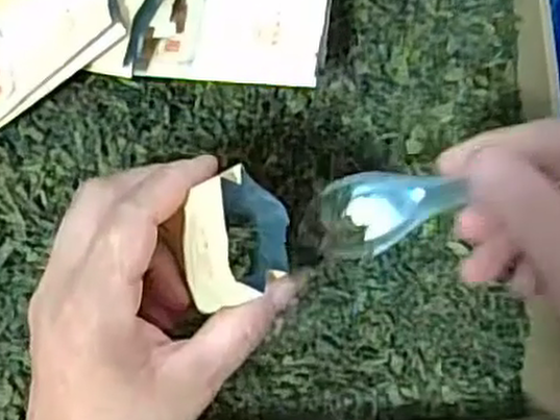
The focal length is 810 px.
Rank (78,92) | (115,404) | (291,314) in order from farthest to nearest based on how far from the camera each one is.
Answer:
(291,314), (78,92), (115,404)

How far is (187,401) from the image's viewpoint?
309 millimetres

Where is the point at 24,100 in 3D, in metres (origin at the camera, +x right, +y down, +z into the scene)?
(-0.115, -0.049, 0.355)

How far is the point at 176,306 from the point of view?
13.62 inches

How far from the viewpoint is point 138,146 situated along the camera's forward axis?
38.0cm

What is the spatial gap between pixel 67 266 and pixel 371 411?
0.591 feet

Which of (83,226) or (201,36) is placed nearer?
(83,226)

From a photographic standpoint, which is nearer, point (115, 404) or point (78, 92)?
point (115, 404)

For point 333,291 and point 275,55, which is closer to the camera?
point 275,55

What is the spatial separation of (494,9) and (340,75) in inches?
3.43

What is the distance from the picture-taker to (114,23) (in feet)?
1.12

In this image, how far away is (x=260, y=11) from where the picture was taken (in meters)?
0.38

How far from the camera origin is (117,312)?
0.952 ft

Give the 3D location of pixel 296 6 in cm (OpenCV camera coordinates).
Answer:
(0.7, -9.4, 37.4)

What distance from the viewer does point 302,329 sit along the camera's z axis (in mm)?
441

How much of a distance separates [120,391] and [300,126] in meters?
0.19

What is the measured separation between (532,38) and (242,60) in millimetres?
152

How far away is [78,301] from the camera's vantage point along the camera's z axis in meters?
0.29

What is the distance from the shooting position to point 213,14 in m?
0.38

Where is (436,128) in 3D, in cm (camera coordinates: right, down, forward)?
(8.0, -4.2, 42.6)

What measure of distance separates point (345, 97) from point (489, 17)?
85mm

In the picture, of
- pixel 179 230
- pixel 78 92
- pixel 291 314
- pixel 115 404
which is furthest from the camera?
pixel 291 314

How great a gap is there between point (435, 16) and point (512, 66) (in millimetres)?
48
